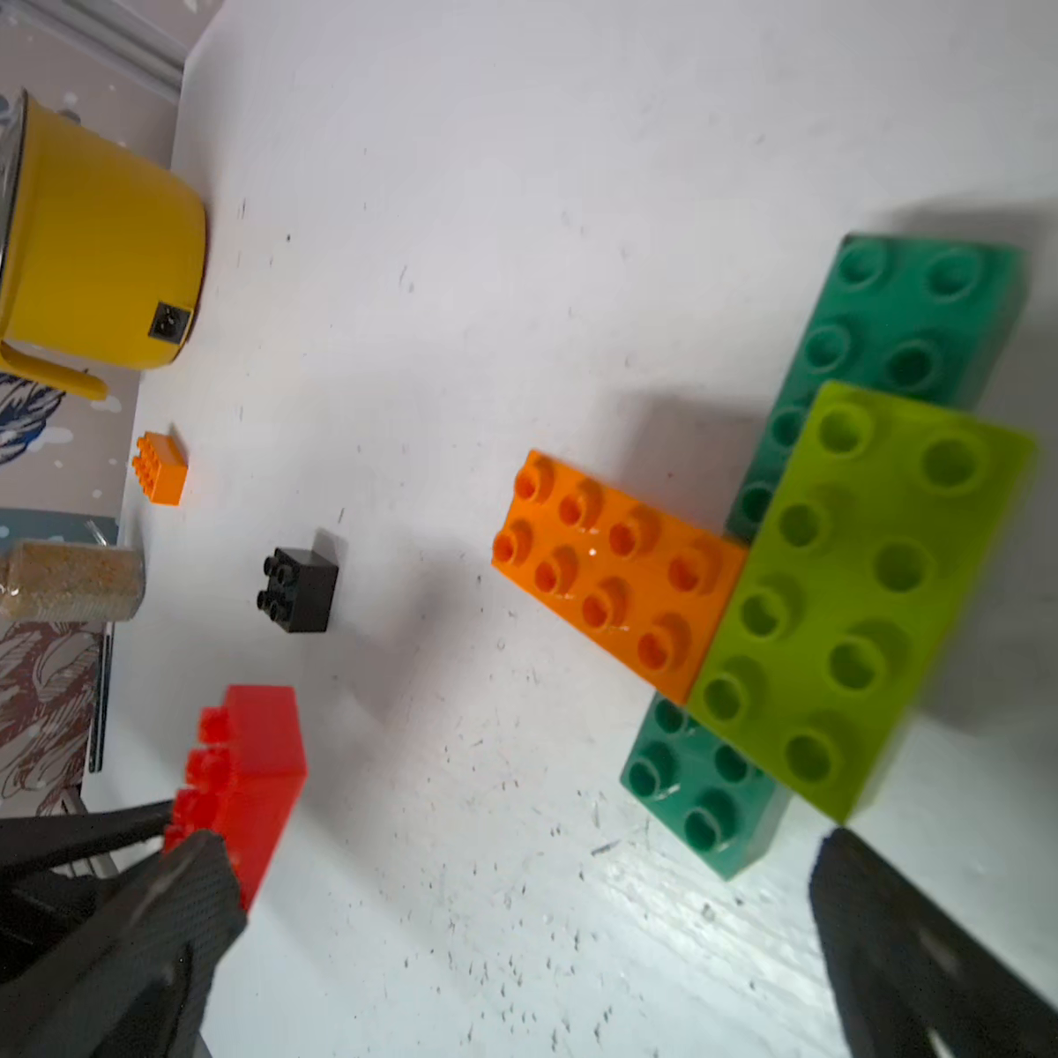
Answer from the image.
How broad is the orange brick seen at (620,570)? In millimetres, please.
approx. 30 millimetres
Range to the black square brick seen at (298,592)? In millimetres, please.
approx. 276 millimetres
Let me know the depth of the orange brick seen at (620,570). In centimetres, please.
approx. 13.3 centimetres
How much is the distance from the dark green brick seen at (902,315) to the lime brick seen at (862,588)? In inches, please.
approx. 2.1 inches
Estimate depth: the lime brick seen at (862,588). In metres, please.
approx. 0.098 metres
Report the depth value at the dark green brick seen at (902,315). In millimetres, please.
approx. 114 millimetres
